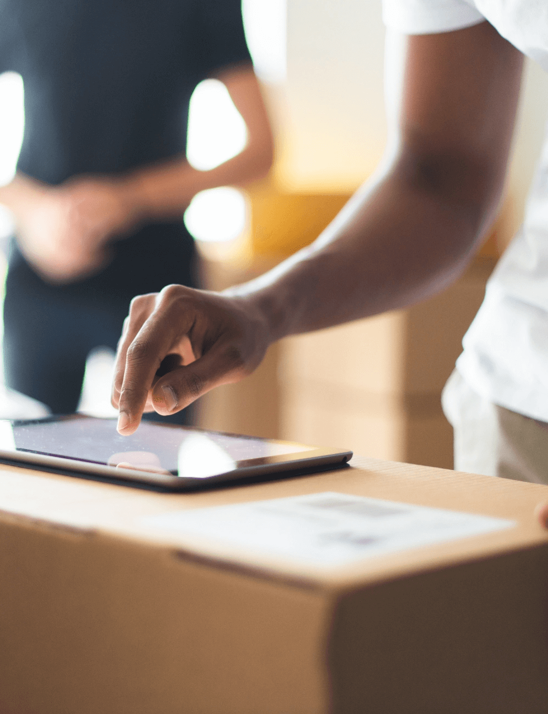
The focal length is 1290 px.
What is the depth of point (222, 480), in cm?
82.8
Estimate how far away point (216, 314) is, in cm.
96.7
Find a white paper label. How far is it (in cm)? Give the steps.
Position in the image: (327, 526)
Opposite edges: (142, 520), (510, 526)
Size in pixels = sqrt((510 - 142)^2 + (526 - 520)^2) = 368 px
True size: about 21.0 cm
Depth = focal length * true size / size in pixels = 1290 * 21.0 / 368 = 73.6 cm
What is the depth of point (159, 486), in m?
0.82
